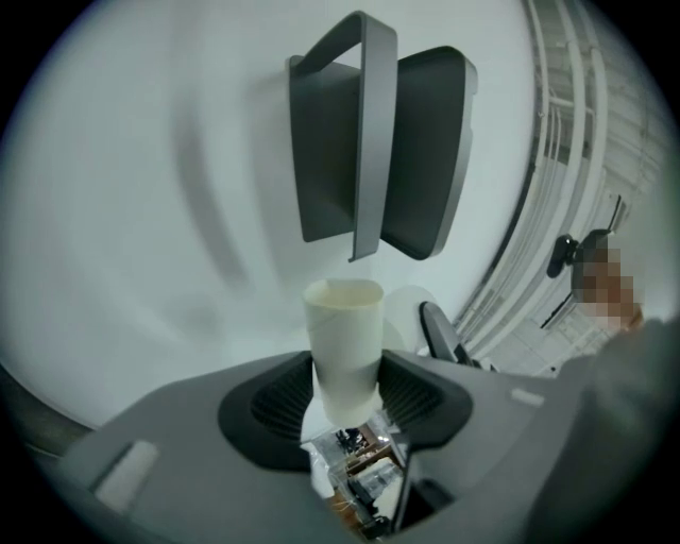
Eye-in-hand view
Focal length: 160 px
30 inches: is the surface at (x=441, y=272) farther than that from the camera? no
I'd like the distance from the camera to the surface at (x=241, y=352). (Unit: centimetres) 18.0 centimetres
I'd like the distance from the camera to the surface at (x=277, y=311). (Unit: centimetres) 18.2 centimetres
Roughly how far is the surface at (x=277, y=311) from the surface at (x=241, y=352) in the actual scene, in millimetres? 82 millimetres
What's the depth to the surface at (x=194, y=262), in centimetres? 10.6 centimetres
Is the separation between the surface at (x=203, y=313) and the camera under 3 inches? no
